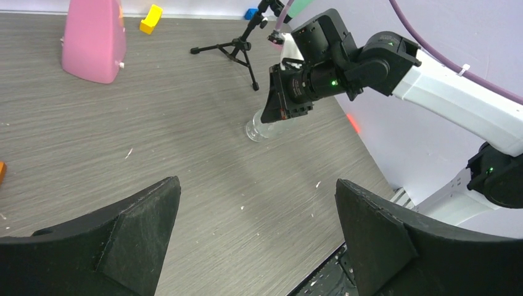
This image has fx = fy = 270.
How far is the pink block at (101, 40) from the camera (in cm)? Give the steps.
True size ≈ 10.7 cm
Opposite edges: (63, 38), (126, 42)
Apparent size = √((126 − 63)² + (42 − 38)²) = 63 px
Distance from the camera = focal length × true size ÷ apparent size = 270 × 10.7 ÷ 63 = 45.9 cm
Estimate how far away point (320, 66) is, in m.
0.405
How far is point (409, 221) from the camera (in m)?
0.081
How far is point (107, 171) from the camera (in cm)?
45.2
